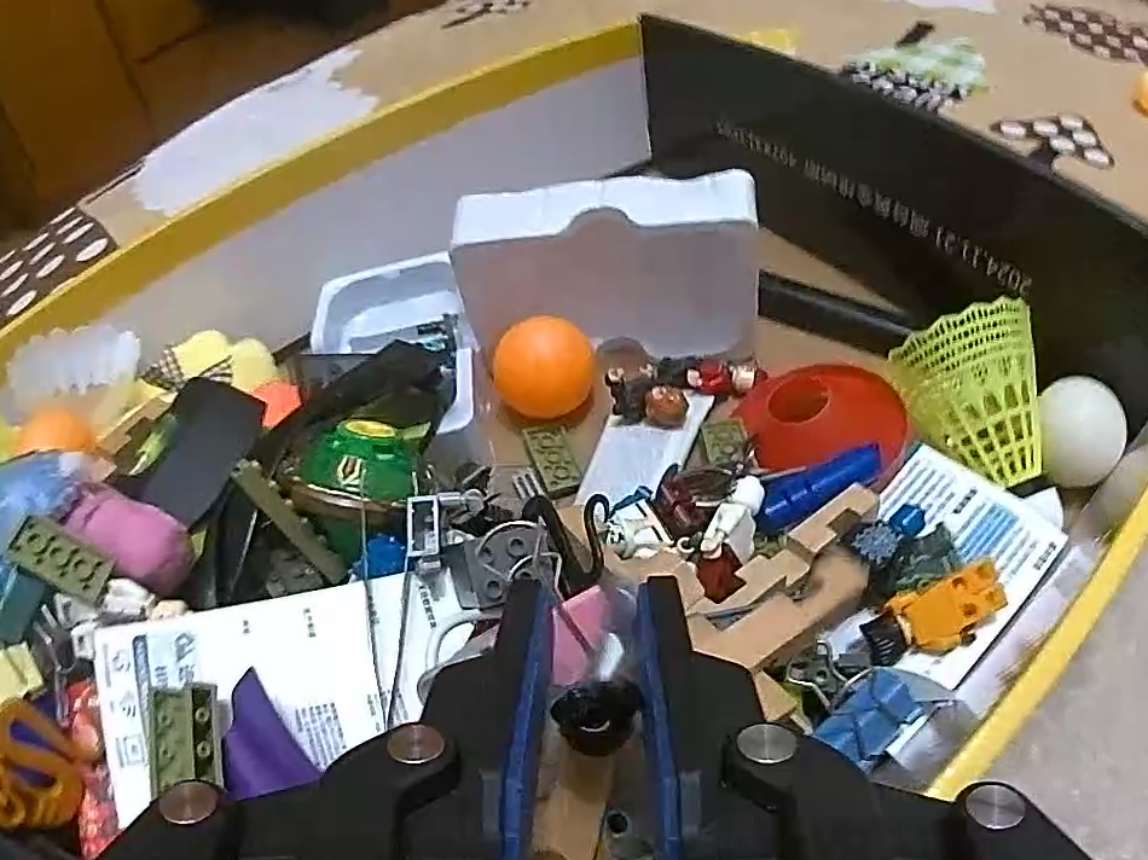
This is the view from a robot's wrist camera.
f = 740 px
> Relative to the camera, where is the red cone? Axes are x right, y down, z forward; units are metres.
(0.073, 0.001, 0.235)
